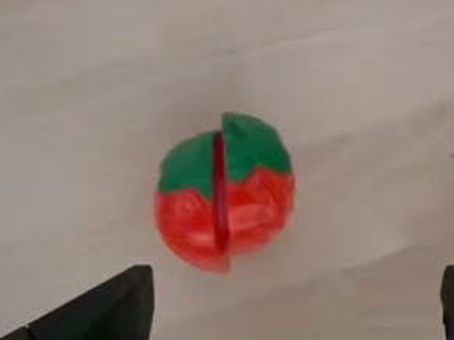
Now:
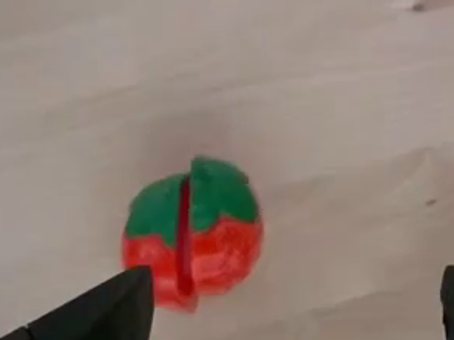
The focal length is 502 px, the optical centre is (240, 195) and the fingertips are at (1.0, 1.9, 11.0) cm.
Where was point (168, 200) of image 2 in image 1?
[201, 155]
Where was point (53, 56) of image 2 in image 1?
[71, 24]
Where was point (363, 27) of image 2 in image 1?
out of view
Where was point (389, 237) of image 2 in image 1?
[417, 192]
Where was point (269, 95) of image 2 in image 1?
[292, 52]
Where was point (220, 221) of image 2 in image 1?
[254, 172]
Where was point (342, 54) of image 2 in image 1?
[363, 9]
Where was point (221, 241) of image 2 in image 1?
[257, 191]
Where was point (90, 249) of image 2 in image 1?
[117, 215]
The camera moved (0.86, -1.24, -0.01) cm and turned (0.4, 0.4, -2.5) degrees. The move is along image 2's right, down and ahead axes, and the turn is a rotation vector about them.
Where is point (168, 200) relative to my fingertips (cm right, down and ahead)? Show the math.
Same point in image 1: (201, 155)
Lens distortion: small
Corrected for the turn = (201, 155) rotated by (-0.4, -0.4, 2.5) degrees = (199, 157)
Shift in y = 157 - 200 = -43 px
Pixels from centre = 157 - 195 = -38 px
Depth = (focal length * move down - pixels from centre * move ahead) / shift = (502 * (-1.24) - (-38) * (-0.01)) / (-43) = (-622.48 - 0.38) / (-43) = -622.86 / (-43) = 14.5 cm
Right of the camera = (x - centre x) * depth / focal length = (168 - 240) * 14.5 / 502 = -2.1 cm
Down from the camera = (y - centre y) * depth / focal length = (200 - 195) * 14.5 / 502 = 0.1 cm
From the fingertips = (right, down, depth) - fingertips = (-2.1, 0.1, 14.5) - (1.0, 1.9, 11.0) = (-3.1, -1.8, 3.5) cm
Would the fingertips close on that exact spot? no
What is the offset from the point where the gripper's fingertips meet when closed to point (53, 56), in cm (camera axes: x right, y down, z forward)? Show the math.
Same point in image 1: (71, 24)
Lens distortion: small
Corrected for the turn = (71, 24) rotated by (-0.4, -0.4, 2.5) degrees = (75, 20)
Shift in y = 20 - 56 = -36 px
Pixels from centre = 20 - 195 = -175 px
Depth = (focal length * move down - pixels from centre * move ahead) / shift = (502 * (-1.24) - (-175) * (-0.01)) / (-36) = (-622.48 - 1.75) / (-36) = -624.23 / (-36) = 17.3 cm
Right of the camera = (x - centre x) * depth / focal length = (53 - 240) * 17.3 / 502 = -6.4 cm
Down from the camera = (y - centre y) * depth / focal length = (56 - 195) * 17.3 / 502 = -4.8 cm
From the fingertips = (right, down, depth) - fingertips = (-6.4, -4.8, 17.3) - (1.0, 1.9, 11.0) = (-7.4, -6.7, 6.3) cm
Would the fingertips close on that exact spot? no
